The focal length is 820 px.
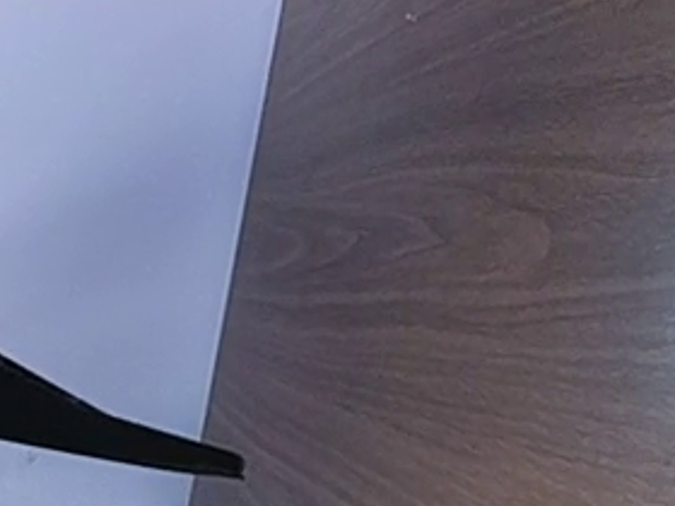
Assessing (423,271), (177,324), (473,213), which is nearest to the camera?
(473,213)

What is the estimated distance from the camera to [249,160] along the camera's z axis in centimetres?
79.2

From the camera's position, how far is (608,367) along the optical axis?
27.7cm

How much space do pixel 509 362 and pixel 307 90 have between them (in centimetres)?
36.3

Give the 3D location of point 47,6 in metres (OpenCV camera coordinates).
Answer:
(-0.269, -0.238, 0.718)

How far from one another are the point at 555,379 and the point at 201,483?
1.527 ft

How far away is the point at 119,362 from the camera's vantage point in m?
0.741

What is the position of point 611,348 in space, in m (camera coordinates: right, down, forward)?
(0.097, 0.032, 0.278)

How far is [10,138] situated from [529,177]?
52.9 centimetres

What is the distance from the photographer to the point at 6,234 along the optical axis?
702 millimetres

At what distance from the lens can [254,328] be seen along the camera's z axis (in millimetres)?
641

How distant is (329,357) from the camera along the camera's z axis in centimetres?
49.8

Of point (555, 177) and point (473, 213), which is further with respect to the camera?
point (473, 213)

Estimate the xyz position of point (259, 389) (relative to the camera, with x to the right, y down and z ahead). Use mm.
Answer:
(-58, 101, 599)

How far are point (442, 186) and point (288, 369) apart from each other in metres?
0.201

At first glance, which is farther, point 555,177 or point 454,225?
point 454,225

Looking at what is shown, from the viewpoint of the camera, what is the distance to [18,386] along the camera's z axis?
0.454 ft

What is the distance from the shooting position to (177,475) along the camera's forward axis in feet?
2.511

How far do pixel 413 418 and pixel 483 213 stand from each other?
103 mm

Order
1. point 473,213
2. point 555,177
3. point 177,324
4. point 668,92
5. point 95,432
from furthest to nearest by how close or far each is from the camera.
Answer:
point 177,324 > point 473,213 > point 555,177 > point 668,92 > point 95,432

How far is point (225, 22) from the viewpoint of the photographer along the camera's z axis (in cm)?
78.3

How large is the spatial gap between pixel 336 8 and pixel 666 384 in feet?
1.425

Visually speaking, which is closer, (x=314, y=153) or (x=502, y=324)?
(x=502, y=324)
